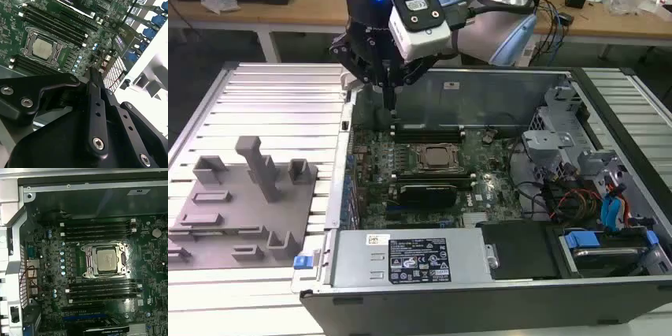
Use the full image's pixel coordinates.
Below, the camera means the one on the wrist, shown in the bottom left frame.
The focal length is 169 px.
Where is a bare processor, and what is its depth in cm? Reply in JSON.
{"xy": [106, 258], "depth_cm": 35.3}
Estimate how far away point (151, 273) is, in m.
0.361
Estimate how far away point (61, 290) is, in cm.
35.5
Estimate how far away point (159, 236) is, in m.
0.362
